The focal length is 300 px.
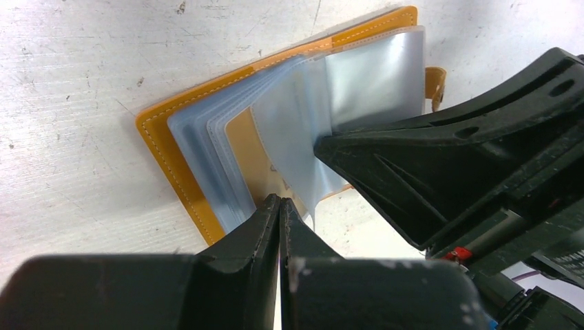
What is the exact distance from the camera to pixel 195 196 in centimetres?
16.0

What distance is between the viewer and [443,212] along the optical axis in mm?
147

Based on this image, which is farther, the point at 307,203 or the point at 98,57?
the point at 307,203

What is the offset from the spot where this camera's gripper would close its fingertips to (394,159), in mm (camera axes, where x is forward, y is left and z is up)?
(2, -58, 22)

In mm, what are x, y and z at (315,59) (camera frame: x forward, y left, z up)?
(154, -13, 57)

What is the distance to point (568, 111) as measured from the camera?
102 millimetres

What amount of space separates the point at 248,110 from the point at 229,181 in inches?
1.44

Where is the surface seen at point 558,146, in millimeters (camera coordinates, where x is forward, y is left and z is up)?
(104, -95, 8)

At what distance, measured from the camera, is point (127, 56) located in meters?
0.116

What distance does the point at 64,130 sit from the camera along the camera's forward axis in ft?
0.385

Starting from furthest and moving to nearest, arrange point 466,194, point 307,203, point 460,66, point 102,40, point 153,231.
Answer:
point 460,66 > point 307,203 > point 153,231 > point 466,194 > point 102,40

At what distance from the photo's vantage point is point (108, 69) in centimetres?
11.5

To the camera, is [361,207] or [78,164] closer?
[78,164]

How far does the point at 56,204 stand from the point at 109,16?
3.26 inches

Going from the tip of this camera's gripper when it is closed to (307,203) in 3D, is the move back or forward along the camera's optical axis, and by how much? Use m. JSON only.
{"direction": "forward", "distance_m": 0.041}

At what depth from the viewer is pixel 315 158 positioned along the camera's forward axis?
0.182 m

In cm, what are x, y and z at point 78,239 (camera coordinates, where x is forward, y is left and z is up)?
(14.1, 10.1, -3.4)

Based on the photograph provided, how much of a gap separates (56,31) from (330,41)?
11.7 cm

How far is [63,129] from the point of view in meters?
0.117

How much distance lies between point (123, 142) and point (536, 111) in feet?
0.542

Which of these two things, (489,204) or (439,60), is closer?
(489,204)

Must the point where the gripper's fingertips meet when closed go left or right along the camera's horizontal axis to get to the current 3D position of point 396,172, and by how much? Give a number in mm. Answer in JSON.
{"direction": "right", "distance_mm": 60}

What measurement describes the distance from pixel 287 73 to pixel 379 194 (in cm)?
8.2

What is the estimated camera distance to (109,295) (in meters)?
0.030

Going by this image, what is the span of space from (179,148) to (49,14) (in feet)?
0.211

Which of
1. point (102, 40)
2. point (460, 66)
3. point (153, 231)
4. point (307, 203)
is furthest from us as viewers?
point (460, 66)

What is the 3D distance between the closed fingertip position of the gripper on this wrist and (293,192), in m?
0.026
